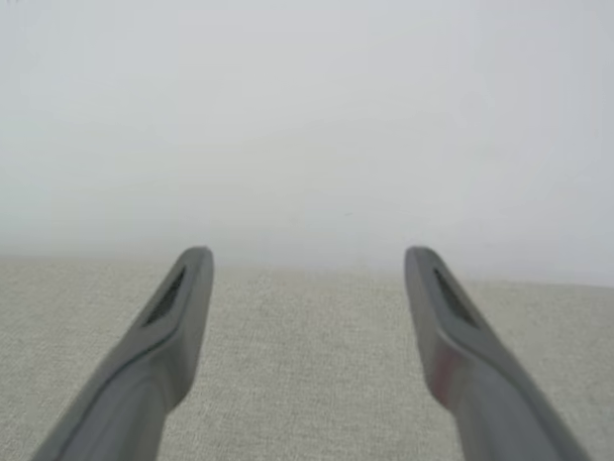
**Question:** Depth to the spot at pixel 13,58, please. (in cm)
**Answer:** 58 cm

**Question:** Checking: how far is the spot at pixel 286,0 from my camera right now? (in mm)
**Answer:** 508 mm

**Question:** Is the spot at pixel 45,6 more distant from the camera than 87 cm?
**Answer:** No

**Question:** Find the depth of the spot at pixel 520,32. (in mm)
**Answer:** 492 mm

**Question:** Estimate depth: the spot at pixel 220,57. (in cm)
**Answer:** 55 cm

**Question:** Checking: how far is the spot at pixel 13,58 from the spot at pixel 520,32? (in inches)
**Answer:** 23 in

